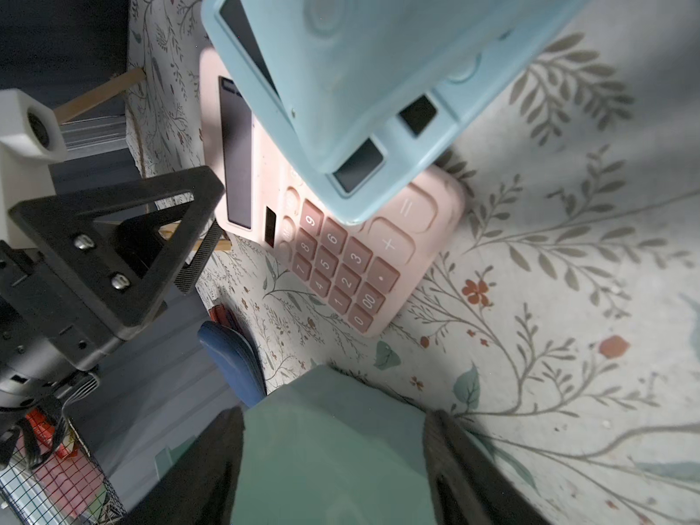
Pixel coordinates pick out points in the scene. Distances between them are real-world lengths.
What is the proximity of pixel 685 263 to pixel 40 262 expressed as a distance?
0.761 ft

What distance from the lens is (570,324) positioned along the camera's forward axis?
4.54 inches

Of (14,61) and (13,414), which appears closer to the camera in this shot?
(13,414)

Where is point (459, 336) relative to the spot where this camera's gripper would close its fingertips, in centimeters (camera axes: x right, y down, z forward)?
(6.0, -1.3, 6.1)

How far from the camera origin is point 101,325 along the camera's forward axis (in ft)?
0.41

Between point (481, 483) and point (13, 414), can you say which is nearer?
point (481, 483)

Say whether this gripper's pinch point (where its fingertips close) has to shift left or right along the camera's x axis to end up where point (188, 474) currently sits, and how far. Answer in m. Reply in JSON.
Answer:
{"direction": "left", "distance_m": 0.032}

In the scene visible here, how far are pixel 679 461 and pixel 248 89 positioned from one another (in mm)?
200

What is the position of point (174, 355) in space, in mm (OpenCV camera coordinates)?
(-380, 188, 621)

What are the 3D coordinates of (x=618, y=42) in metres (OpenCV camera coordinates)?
(0.068, -0.052, 0.078)

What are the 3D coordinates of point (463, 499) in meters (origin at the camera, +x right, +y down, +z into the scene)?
(0.025, 0.050, 0.068)

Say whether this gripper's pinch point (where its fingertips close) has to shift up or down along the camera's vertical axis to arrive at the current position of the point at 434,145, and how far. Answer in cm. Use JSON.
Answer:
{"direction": "up", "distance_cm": 7.8}

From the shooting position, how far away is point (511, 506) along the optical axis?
64 millimetres

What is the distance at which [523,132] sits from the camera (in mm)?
100

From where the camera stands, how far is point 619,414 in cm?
11.6

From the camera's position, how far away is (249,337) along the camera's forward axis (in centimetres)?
47.0

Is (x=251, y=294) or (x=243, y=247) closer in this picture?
(x=243, y=247)

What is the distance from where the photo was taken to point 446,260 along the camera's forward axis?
14.2 centimetres

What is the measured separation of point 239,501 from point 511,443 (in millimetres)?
148

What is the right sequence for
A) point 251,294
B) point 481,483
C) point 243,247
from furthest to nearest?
point 251,294, point 243,247, point 481,483

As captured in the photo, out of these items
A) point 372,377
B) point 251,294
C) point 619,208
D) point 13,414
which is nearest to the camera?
point 619,208

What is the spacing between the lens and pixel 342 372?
27.4cm

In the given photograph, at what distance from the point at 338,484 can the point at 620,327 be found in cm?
14.5

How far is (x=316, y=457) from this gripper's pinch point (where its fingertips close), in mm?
104

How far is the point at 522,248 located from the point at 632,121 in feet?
0.15

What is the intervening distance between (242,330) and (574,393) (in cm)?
45.3

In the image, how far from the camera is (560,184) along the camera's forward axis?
0.10 meters
